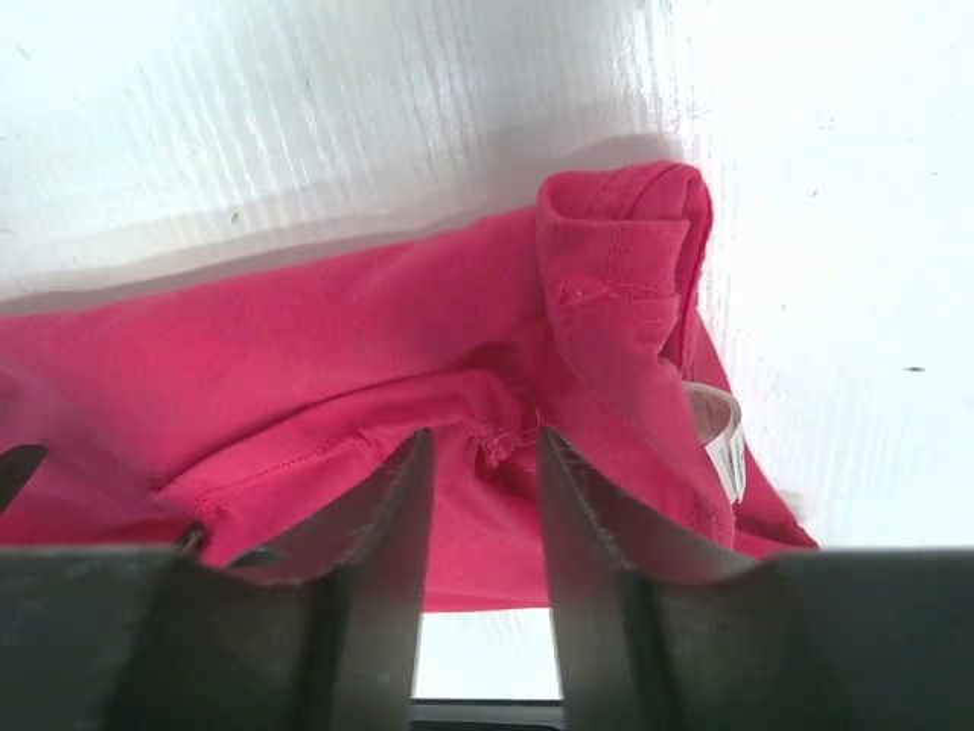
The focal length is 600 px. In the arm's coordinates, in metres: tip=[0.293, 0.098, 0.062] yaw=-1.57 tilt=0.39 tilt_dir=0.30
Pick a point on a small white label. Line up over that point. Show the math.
Small white label: pixel (716, 407)
Spot straight below the gripper: (490, 411)
Gap right in the picture ≈ 0.058 m
Gap up in the picture ≈ 0.007 m
Picture right, in the arm's axes = (cos(yaw), sin(yaw)) = (cos(-1.57), sin(-1.57)) = (0.001, -1.000)
Picture up, in the arm's axes = (-sin(yaw), cos(yaw)) = (1.000, 0.001)
Move = gap right · picture right + gap up · picture up = 0.058 · (0.001, -1.000) + 0.007 · (1.000, 0.001) = (0.007, -0.058) m
New position = tip + move = (0.293, 0.098) + (0.007, -0.058) = (0.300, 0.040) m
Distance to move = √(0.007² + (-0.058)²) = 0.058 m
Lined up before moving (within 0.02 m)? 0.058 ≥ 0.02, so no
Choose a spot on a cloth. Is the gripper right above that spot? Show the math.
Cloth: pixel (229, 404)
Spot straight below the gripper: (490, 411)
Gap right in the picture ≈ -0.083 m
Gap up in the picture ≈ -0.010 m
Picture right, in the arm's axes = (cos(yaw), sin(yaw)) = (cos(-1.57), sin(-1.57)) = (0.001, -1.000)
Picture up, in the arm's axes = (-sin(yaw), cos(yaw)) = (1.000, 0.001)
Move = gap right · picture right + gap up · picture up = -0.083 · (0.001, -1.000) + (-0.010) · (1.000, 0.001) = (-0.010, 0.083) m
New position = tip + move = (0.293, 0.098) + (-0.010, 0.083) = (0.283, 0.181) m
Distance to move = √((-0.010)² + 0.083²) = 0.084 m
Lined up (within 0.02 m)? 0.084 ≥ 0.02, so no
